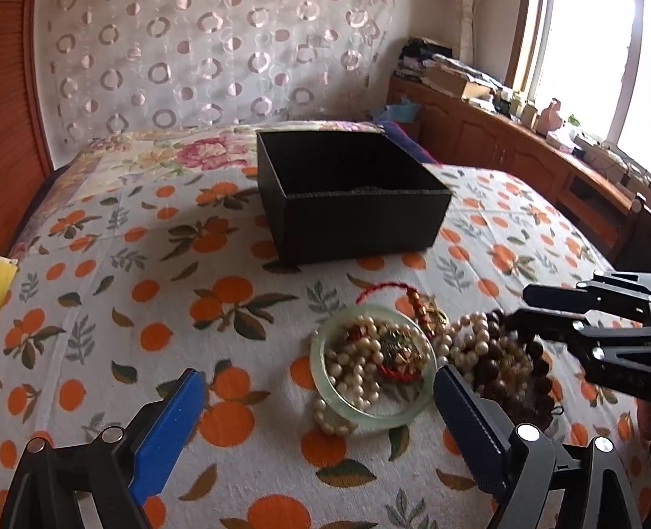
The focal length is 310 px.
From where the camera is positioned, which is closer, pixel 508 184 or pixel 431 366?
pixel 431 366

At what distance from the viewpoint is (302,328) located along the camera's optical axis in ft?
0.58

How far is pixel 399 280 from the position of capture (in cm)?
21.6

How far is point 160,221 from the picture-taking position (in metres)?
0.24

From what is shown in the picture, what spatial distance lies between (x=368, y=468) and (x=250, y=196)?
24.4cm

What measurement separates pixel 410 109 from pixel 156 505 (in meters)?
2.08

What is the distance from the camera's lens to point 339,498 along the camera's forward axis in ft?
0.35

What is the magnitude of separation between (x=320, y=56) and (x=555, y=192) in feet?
5.33

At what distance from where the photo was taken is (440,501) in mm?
106

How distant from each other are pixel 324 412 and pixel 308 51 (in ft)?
7.00

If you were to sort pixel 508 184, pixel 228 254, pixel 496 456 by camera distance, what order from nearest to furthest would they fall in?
pixel 496 456 → pixel 228 254 → pixel 508 184

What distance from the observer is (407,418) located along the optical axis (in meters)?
0.14

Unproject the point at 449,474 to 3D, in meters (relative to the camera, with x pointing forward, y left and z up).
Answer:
(0.117, -0.063, -0.103)

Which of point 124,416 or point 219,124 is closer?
point 124,416

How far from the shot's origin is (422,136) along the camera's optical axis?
182.2 centimetres

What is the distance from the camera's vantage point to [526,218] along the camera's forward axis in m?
0.33

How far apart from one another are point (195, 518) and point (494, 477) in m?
0.12

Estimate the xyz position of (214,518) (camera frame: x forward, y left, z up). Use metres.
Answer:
(0.092, 0.048, -0.109)

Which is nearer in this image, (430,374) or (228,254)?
(430,374)

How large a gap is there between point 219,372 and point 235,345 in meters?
0.02

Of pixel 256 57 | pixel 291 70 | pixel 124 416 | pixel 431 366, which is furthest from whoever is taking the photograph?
pixel 291 70

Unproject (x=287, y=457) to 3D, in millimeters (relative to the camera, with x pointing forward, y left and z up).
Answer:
(120, 17, -88)

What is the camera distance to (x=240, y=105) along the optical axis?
179.1 centimetres
